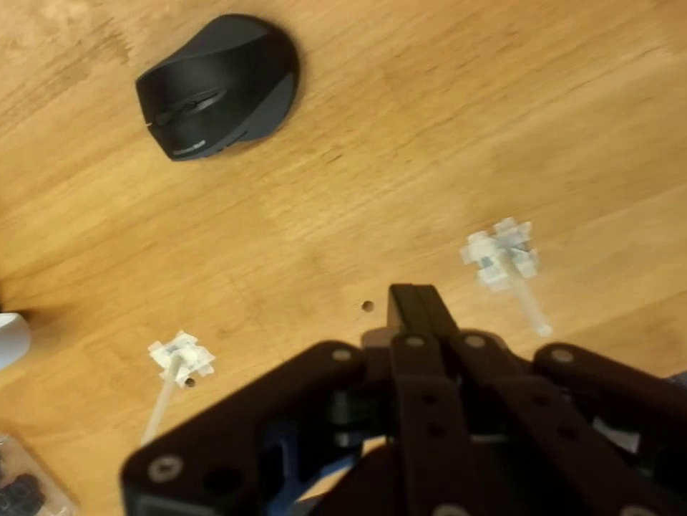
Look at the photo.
Query: How far back from the lens is the mouse seen at (223,82) in inches? Leave out the unit.
Result: 11.7
Query: What's the depth of point (91,175) in this frame in inches? Leave out the unit.
Result: 13.9
Query: how far apart the mouse seen at (223,82) and point (212,337)
(in inches) Leave out the unit.
Result: 7.8
Query: Which of these is closer to the viewer: point (30,65) or point (212,337)?
Result: point (30,65)
Query: How far into the scene is point (572,107), counting from the camera in inches? Leave out the unit.
Result: 12.8
Query: From the camera's point of view, is point (263,428) more than 2 inches away? Answer yes or no.
Result: Yes.
